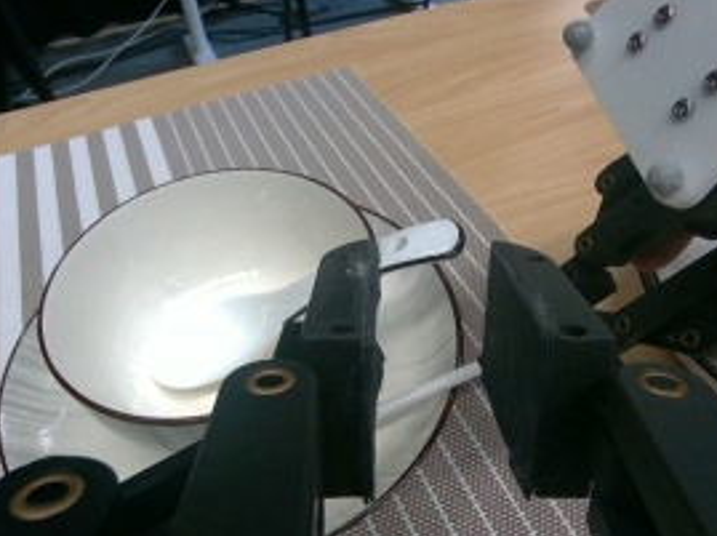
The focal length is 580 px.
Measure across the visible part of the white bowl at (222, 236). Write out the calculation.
True size ≈ 11.3 cm
Edge pixels: (75, 394), (294, 176)
Size in pixels = √((294 - 75)² + (394 - 176)²) = 309 px
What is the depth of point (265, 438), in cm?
6.1
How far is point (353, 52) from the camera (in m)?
0.465
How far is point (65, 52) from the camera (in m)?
1.855
